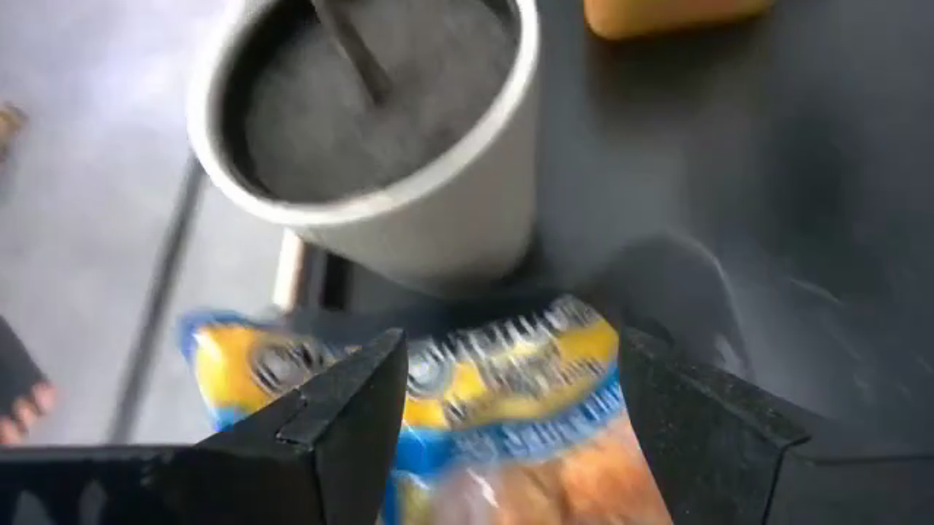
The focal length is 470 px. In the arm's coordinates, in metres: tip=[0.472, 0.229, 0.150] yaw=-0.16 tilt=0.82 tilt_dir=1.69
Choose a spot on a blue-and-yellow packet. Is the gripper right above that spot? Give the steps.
Blue-and-yellow packet: at (496, 387)
Spot straight below the gripper: (555, 396)
Error right in the picture: about -0.020 m
Error up in the picture: about 0.003 m
Picture right, in the arm's axes = (cos(yaw), sin(yaw)) = (cos(-0.16), sin(-0.16)) = (0.987, -0.159)
Picture up, in the arm's axes = (-sin(yaw), cos(yaw)) = (0.159, 0.987)
Move = error right * picture right + error up * picture up = -0.020 * (0.987, -0.159) + 0.003 * (0.159, 0.987) = (-0.019, 0.006) m
Goal = tip + move = (0.472, 0.229) + (-0.019, 0.006) = (0.453, 0.235) m
Distance to move = sqrt((-0.019)^2 + 0.006^2) = 0.01992 m
Lined up (within 0.02 m)? 0.01992 < 0.02, so yes
